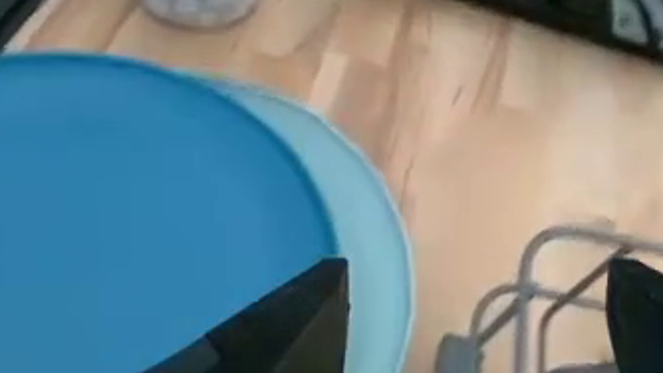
Determine whether the light blue plate located at (380,270) is positioned at a distance of less than 10 centimetres from the camera. (yes/no)
=> No
How far into the scene is the spot at (130,86), counting from the camera? A rough figure will do. Don't use digits.
=> Thirty-nine centimetres
If you measured from the camera, would the spot at (128,78) or the spot at (364,86) be closer?
=> The spot at (128,78)
Quick one: depth of the spot at (366,280)? A rough figure will do. Don't use digits.
=> Thirty-six centimetres
distance camera the spot at (268,213)
A rough figure will do. Don't use digits.
=> Thirty-six centimetres
Tell me which of the spot at (245,60) and the spot at (173,231) sits nearer to the lens.
=> The spot at (173,231)
What's the as-the-crow-flies distance from the spot at (245,60) to the light blue plate located at (380,270)? A rough figure will do. Don't use digits.
=> Eighteen centimetres
